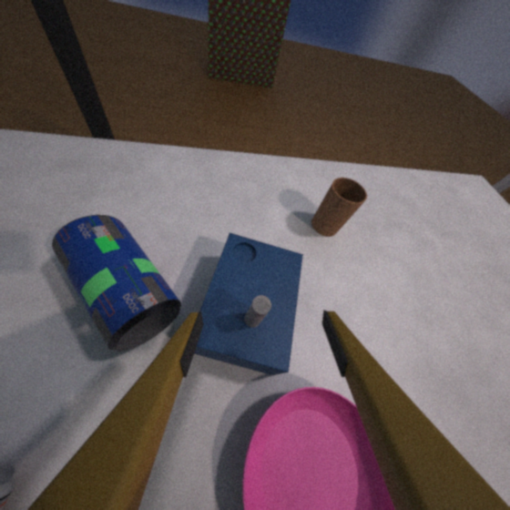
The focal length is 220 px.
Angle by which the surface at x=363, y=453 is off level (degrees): 37
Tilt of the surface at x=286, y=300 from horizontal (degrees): 0
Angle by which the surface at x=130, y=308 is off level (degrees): 4
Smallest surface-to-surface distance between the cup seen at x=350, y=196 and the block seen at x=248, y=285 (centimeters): 9
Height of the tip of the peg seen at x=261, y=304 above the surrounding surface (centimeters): 4
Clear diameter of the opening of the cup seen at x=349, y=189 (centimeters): 4
